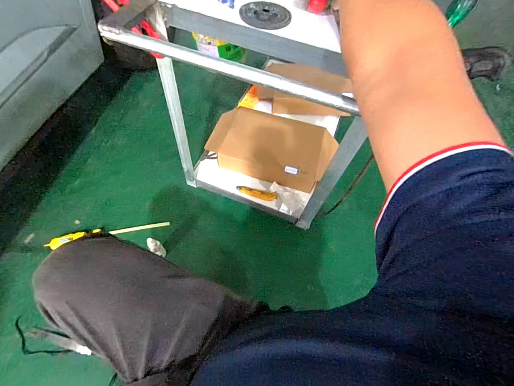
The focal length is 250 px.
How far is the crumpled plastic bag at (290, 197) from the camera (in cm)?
89.1
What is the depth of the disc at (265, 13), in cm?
47.6
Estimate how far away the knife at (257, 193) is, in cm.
90.9
